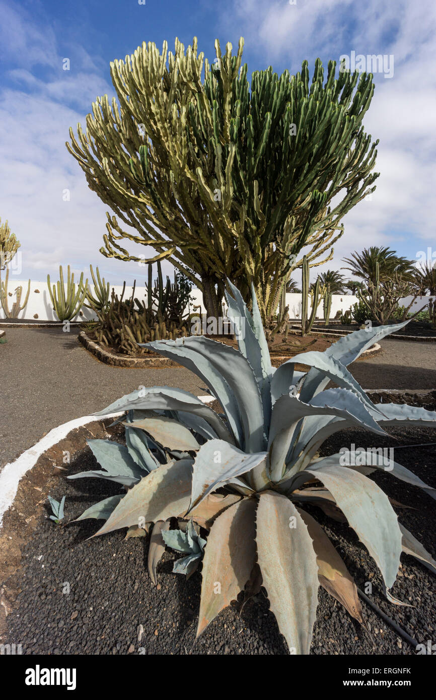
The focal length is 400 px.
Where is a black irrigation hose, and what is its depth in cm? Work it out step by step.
Position in the image: (388, 620)
Opposite edges: (358, 590), (416, 646)
Size in pixels = √((416 − 358)² + (646 − 590)²) = 81 px
Physical size ≈ 34.6 cm
Distance from the camera = focal length × physical size ÷ size in pixels = 400 × 34.6 ÷ 81 = 170.9 cm
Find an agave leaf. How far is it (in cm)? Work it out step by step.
Position in the image: (288, 569)
Opposite edges: (274, 492), (303, 653)
Size in pixels = √((303 − 274)² + (653 − 492)²) = 164 px
Physical size ≈ 69.8 cm
Distance from the camera = focal length × physical size ÷ size in pixels = 400 × 69.8 ÷ 164 = 170.2 cm
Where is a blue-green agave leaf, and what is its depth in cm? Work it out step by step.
Position in the image: (251, 341)
Opposite edges: (229, 279), (268, 423)
Size in pixels = √((268 − 229)² + (423 − 279)²) = 149 px
Physical size ≈ 80.1 cm
Distance from the camera = focal length × physical size ÷ size in pixels = 400 × 80.1 ÷ 149 = 215.0 cm
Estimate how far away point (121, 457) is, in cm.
234.7
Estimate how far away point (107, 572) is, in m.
2.01
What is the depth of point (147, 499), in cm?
195.4
